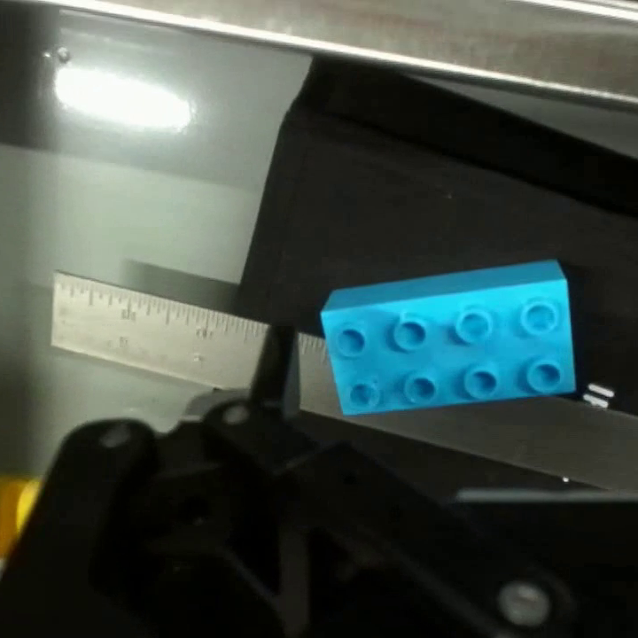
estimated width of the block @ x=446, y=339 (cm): 4.3
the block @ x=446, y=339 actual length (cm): 7.8
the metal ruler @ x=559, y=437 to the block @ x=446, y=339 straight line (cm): 7.1
